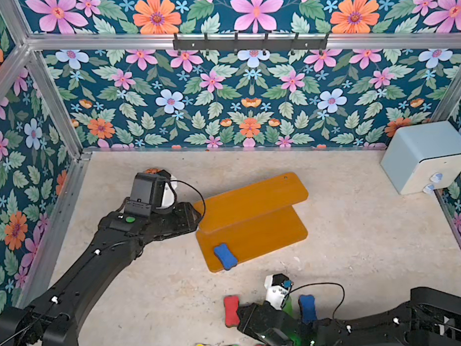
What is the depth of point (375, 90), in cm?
110.1
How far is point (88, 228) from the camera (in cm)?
103.8
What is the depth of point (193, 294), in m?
0.917
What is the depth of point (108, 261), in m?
0.537
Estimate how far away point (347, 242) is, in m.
1.009
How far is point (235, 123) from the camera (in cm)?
119.2
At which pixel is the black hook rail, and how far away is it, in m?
(206, 44), 0.936 m
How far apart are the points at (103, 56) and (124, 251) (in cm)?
65.6
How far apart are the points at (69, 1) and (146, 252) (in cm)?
66.6
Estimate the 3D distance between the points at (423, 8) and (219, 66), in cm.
53.8
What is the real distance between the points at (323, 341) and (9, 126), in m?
0.893
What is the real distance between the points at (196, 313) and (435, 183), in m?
0.783
